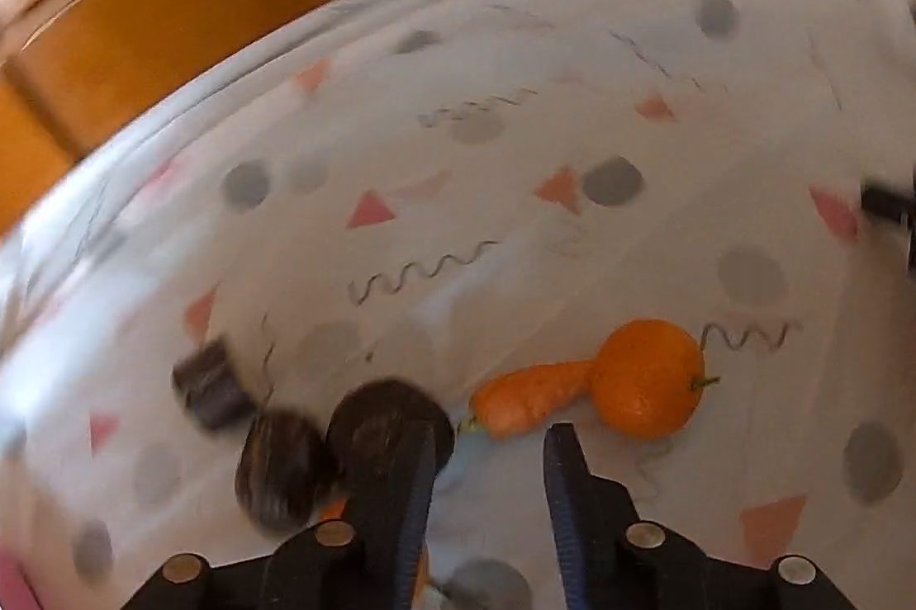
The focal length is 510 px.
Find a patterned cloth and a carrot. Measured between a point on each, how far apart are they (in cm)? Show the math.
Patterned cloth: pixel (542, 136), depth ≈ 25.9 cm
Carrot: pixel (510, 404), depth ≈ 16.6 cm
Difference across the image ≈ 12.4 cm
Depth difference = 25.9 − 16.6 = 9.3 cm
Total distance = √(difference across the image² + depth difference²) = √(12.4² + 9.3²) = 15.5 cm
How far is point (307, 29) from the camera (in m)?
0.339
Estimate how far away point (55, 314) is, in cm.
21.7
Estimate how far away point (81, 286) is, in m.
0.227
